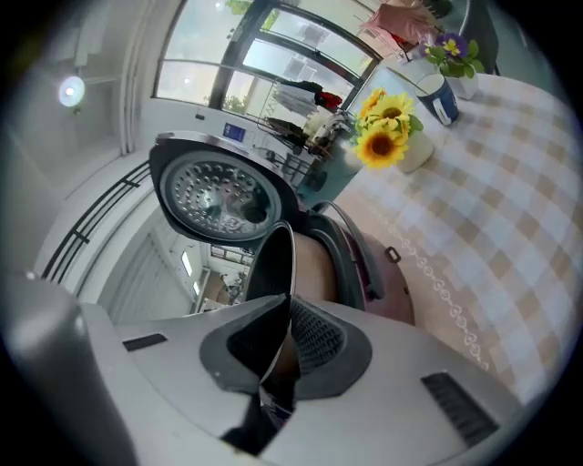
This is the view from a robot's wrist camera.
> Does the gap between the lens and the spot at pixel column 307, row 107 exceed 10 feet?
no
> How far is the spot at pixel column 187, row 189 from where the picture was taken (feet)?
0.7
> Given the spot at pixel column 179, row 241 and the spot at pixel column 292, row 132, return the one closer to the camera.
spot at pixel column 292, row 132
> camera distance: the spot at pixel column 275, row 105 less than the spot at pixel column 328, row 231?
no
> How far is the spot at pixel column 359, row 204 from where the picture was taken (feet)?
1.3
